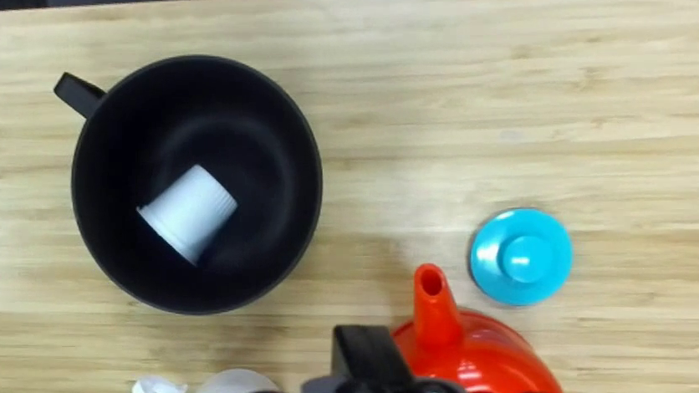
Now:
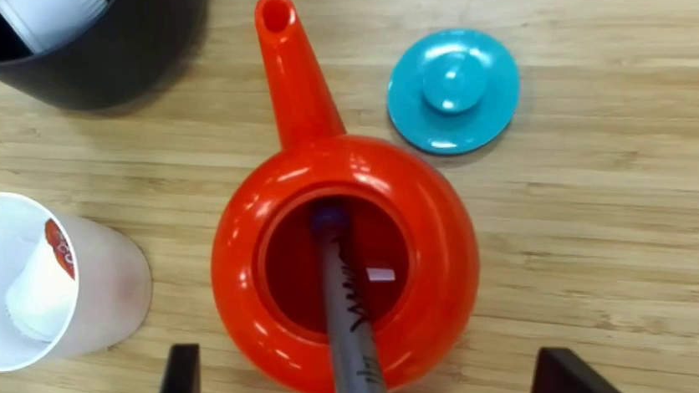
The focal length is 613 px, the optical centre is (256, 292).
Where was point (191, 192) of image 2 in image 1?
[313, 337]
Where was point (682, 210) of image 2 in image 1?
[687, 333]
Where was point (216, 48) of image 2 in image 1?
[321, 220]
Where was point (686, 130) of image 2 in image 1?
[689, 275]
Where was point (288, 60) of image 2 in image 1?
[438, 310]
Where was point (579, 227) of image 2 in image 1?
[615, 348]
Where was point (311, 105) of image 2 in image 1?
[452, 331]
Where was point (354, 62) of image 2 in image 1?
[438, 229]
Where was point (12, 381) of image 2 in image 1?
out of view
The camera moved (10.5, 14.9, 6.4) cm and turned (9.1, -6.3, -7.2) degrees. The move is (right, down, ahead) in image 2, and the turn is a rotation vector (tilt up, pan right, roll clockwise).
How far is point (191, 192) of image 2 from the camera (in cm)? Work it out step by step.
Same point in image 1: (313, 337)
Lens distortion: small
Corrected for the turn = (313, 337) rotated by (-9.1, 6.3, 7.2) degrees = (372, 450)
Shift in y = 450 - 192 = 258 px
Pixels from centre = 450 - 292 = 158 px
Depth = (focal length · move down - pixels from centre · move ahead) / shift = (613 · 14.9 - 158 · 6.4) / 258 = (9133.7 - 1011.2) / 258 = 8122.5 / 258 = 31.5 cm
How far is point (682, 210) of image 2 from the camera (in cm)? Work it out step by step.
Same point in image 1: (687, 333)
Lens distortion: small
Corrected for the turn = (687, 333) rotated by (-9.1, 6.3, 7.2) degrees = (797, 507)
Shift in y = 507 - 210 = 297 px
Pixels from centre = 507 - 292 = 215 px
Depth = (focal length · move down - pixels from centre · move ahead) / shift = (613 · 14.9 - 215 · 6.4) / 297 = (9133.7 - 1376) / 297 = 7757.7 / 297 = 26.1 cm
